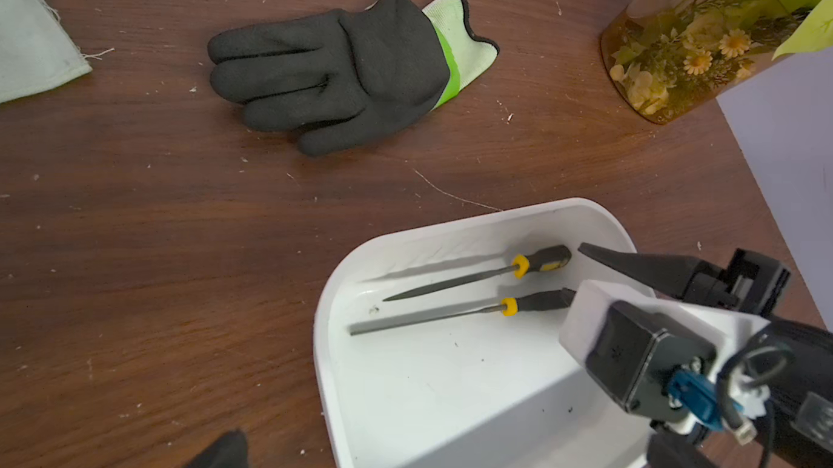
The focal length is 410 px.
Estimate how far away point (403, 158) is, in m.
0.32
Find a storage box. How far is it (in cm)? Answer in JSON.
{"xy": [326, 368], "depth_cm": 18.0}
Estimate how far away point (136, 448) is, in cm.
19.4
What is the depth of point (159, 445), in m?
0.20
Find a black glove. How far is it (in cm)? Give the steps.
Position in the image: (338, 73)
Endpoints: (340, 10), (374, 142)
Apparent span = √((374 - 340)² + (142 - 10)²) = 136 px
Physical span ≈ 10.4 cm
Depth = focal length × physical span / apparent span = 410 × 10.4 / 136 = 31.4 cm
